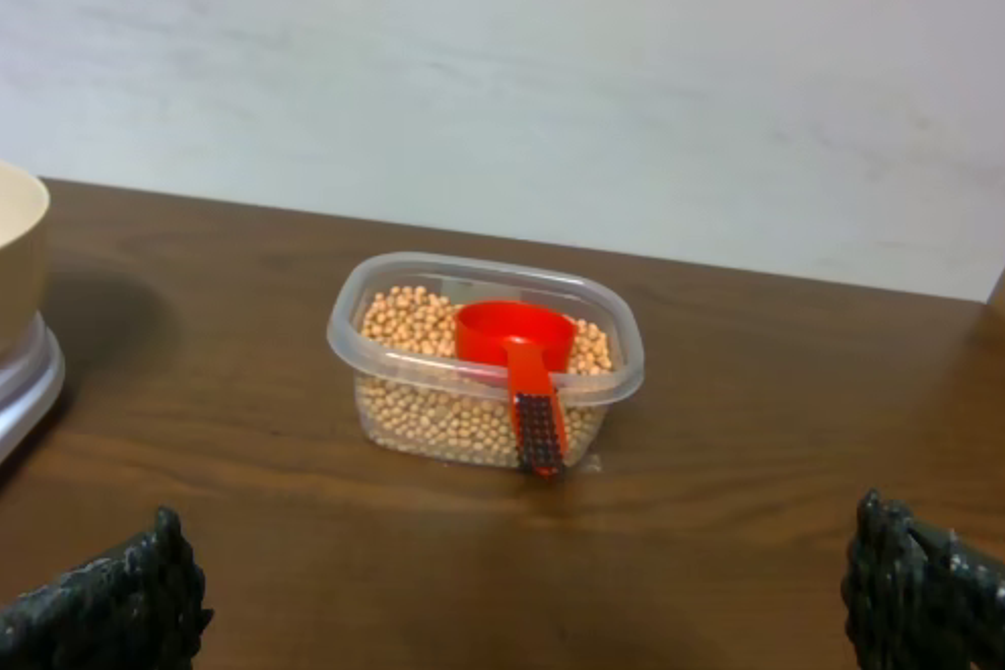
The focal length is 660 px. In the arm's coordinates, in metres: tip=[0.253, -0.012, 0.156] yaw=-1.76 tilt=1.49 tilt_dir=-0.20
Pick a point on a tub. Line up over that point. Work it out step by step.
Tub: pixel (346, 336)
Spot straight below the gripper: below the picture
Gap right in the picture ≈ -0.066 m
Gap up in the picture ≈ 0.203 m
Picture right, in the arm's axes = (cos(yaw), sin(yaw)) = (cos(-1.76), sin(-1.76)) = (-0.188, -0.982)
Picture up, in the arm's axes = (-sin(yaw), cos(yaw)) = (0.982, -0.188)
Move = gap right · picture right + gap up · picture up = -0.066 · (-0.188, -0.982) + 0.203 · (0.982, -0.188) = (0.212, 0.027) m
Goal = tip + move = (0.253, -0.012) + (0.212, 0.027) = (0.465, 0.015) m
Length of the move = √(0.212² + 0.027²) = 0.214 m
Lined up before the move (within 0.02 m)? 0.214 ≥ 0.02, so no
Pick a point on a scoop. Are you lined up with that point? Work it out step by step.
Scoop: pixel (512, 342)
Spot straight below the gripper: below the picture
Gap right in the picture ≈ 0.012 m
Gap up in the picture ≈ 0.215 m
Picture right, in the arm's axes = (cos(yaw), sin(yaw)) = (cos(-1.76), sin(-1.76)) = (-0.188, -0.982)
Picture up, in the arm's axes = (-sin(yaw), cos(yaw)) = (0.982, -0.188)
Move = gap right · picture right + gap up · picture up = 0.012 · (-0.188, -0.982) + 0.215 · (0.982, -0.188) = (0.209, -0.052) m
Goal = tip + move = (0.253, -0.012) + (0.209, -0.052) = (0.462, -0.064) m
Length of the move = √(0.209² + (-0.052)²) = 0.215 m
Lined up (within 0.02 m)? 0.215 ≥ 0.02, so no
